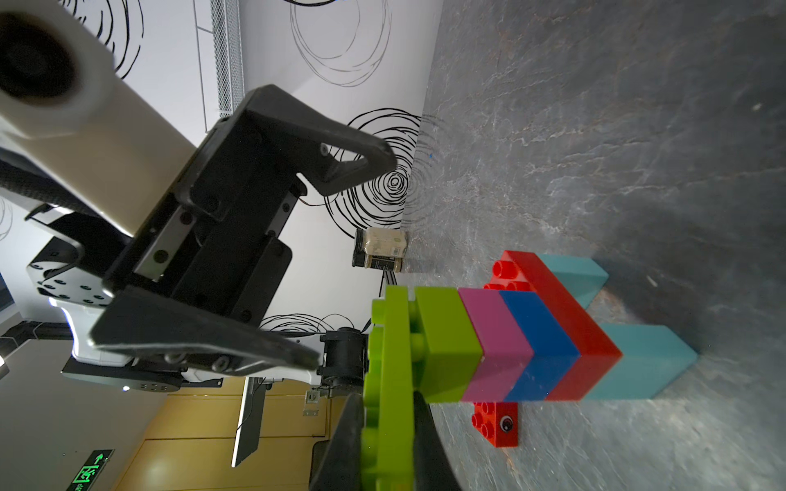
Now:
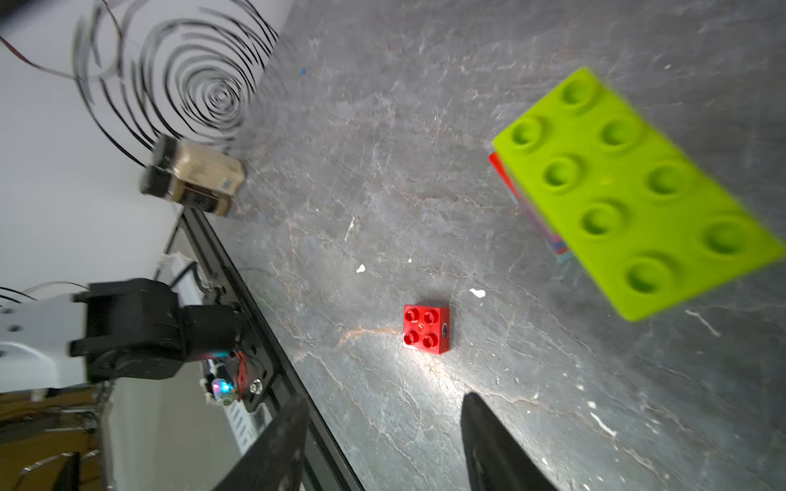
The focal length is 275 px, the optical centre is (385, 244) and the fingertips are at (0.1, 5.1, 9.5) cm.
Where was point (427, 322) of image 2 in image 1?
[484, 411]
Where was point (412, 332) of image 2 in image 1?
[476, 416]
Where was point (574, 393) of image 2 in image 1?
out of view
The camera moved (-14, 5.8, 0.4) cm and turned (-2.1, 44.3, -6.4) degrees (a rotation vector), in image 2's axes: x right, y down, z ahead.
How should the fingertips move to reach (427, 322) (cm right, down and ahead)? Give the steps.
Match in image 1: (484, 411)
Lens distortion: small
With the camera's turn undone = (484, 411) rotated by (2.1, -44.3, 6.4) degrees = (240, 404)
Disparity in x = 240 - 427 = -187 px
Pixels from centre = 240 - 385 = -145 px
Depth = (focal length * move right - pixels from centre * move ahead) / disparity = (275 * (-14) - (-145) * 0.4) / (-187) = (-3850 - (-58)) / (-187) = -3792 / (-187) = 20.3 cm
Right of the camera ≈ 3.1 cm
Down from the camera ≈ 5.3 cm
From the fingertips = (right, down, depth) - fingertips = (3.1, 5.3, 20.3) - (0.1, 5.1, 9.5) = (3.0, 0.2, 10.8) cm
Is that point where the fingertips would close? no
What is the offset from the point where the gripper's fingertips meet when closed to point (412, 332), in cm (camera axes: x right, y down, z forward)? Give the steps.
Match in image 1: (476, 416)
Lens distortion: small
With the camera's turn undone = (476, 416) rotated by (2.1, -44.3, 6.4) degrees = (230, 412)
Disparity in x = 230 - 412 = -182 px
Pixels from centre = 230 - 385 = -155 px
Depth = (focal length * move right - pixels from centre * move ahead) / disparity = (275 * (-14) - (-155) * 0.4) / (-182) = (-3850 - (-62)) / (-182) = -3788 / (-182) = 20.8 cm
Right of the camera ≈ 2.0 cm
Down from the camera ≈ 6.2 cm
From the fingertips = (right, down, depth) - fingertips = (2.0, 6.2, 20.8) - (0.1, 5.1, 9.5) = (1.9, 1.1, 11.3) cm
Is that point where the fingertips would close? no
